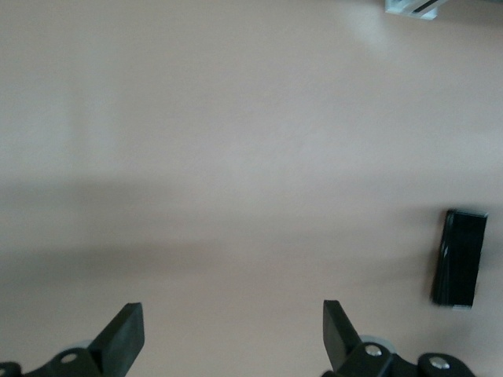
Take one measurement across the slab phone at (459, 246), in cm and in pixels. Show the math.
Actual size: about 15.5 cm
Opposite edges: (450, 306), (466, 210)
Apparent size = sqrt((466 - 450)^2 + (306 - 210)^2) = 97 px
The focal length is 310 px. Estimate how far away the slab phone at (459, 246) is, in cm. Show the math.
Depth = focal length * actual size / apparent size = 310 * 15.5 / 97 = 49.5 cm
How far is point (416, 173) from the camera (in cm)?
45.4
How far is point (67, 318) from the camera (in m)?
0.350
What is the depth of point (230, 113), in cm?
37.8
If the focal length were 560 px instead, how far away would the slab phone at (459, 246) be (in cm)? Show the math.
Depth = focal length * actual size / apparent size = 560 * 15.5 / 97 = 89.5 cm
